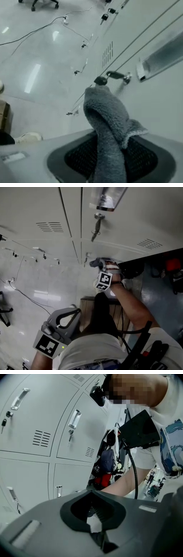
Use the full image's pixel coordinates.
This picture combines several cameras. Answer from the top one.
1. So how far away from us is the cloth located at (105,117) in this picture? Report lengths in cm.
9.5
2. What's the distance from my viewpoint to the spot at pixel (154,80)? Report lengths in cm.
8.6
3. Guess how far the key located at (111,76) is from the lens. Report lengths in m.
0.137
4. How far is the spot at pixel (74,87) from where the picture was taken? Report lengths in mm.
630
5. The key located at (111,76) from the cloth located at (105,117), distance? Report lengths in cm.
6.8
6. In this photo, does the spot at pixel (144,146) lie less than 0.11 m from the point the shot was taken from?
yes
